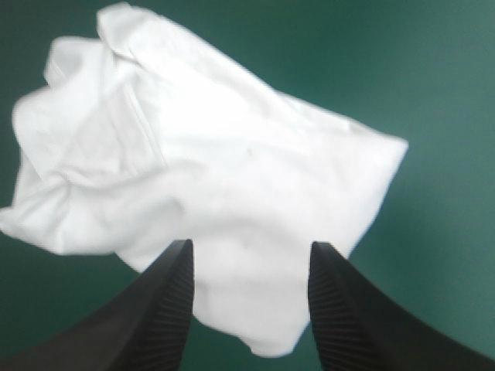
Which way should I jog the tool to line it up with the cloth near <155, 143>, left or right?
A: right
B: left
-> B
I want to know how far the cloth near <155, 143> is from the camera.
A: 28.3 centimetres
B: 46.9 centimetres
-> A
